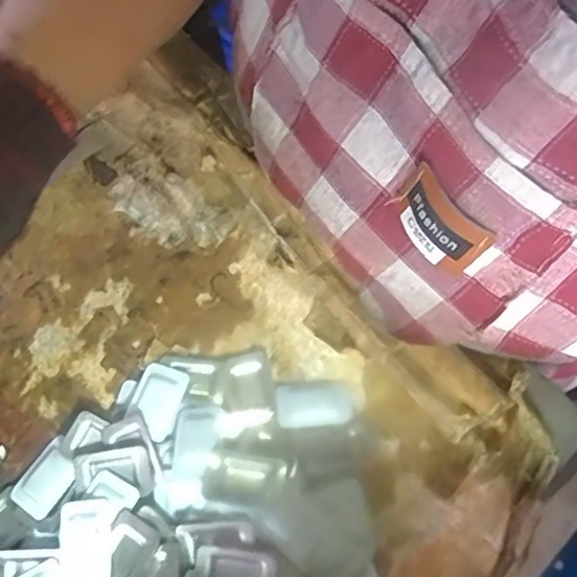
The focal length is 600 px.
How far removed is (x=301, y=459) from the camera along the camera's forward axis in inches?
12.44

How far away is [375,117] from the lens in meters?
0.253

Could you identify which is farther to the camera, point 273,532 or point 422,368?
point 422,368

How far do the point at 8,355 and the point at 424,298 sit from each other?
0.239 m

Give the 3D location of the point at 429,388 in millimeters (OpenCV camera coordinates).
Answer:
(73, 52, 312)

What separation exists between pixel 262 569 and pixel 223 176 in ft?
0.773

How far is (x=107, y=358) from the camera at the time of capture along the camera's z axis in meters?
0.348

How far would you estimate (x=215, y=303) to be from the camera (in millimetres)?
361

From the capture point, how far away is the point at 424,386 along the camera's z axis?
313mm

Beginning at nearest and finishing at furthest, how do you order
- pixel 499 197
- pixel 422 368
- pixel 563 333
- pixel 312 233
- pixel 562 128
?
pixel 562 128 < pixel 499 197 < pixel 563 333 < pixel 422 368 < pixel 312 233

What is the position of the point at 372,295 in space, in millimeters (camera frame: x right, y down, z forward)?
(45, 4, 322)

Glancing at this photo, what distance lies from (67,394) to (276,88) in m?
0.204

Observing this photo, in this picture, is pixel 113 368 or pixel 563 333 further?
pixel 113 368

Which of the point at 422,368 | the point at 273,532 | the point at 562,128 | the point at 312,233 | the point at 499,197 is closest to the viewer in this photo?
the point at 562,128

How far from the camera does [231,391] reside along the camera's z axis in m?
0.336

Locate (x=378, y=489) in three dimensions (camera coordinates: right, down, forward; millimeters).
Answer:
(48, 107, 320)

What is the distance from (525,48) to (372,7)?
0.062 m

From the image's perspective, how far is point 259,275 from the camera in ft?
1.201

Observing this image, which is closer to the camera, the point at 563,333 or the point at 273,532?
the point at 563,333

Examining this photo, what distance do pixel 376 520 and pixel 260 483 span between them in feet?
0.216

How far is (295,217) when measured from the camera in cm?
36.1

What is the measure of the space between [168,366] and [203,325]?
0.031 meters

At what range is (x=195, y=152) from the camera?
1.314 ft
